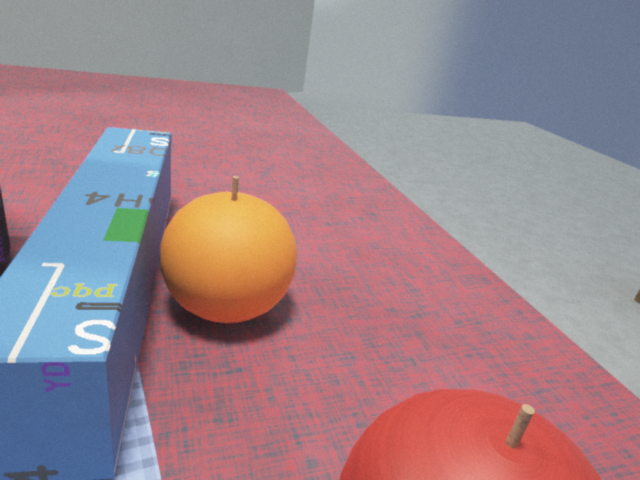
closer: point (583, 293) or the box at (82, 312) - The box at (82, 312)
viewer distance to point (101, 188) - 8.3 inches
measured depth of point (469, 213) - 108.8 inches
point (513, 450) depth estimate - 3.9 inches
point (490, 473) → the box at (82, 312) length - 4.4 inches
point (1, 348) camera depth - 4.7 inches
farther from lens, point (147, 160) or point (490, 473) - Point (147, 160)
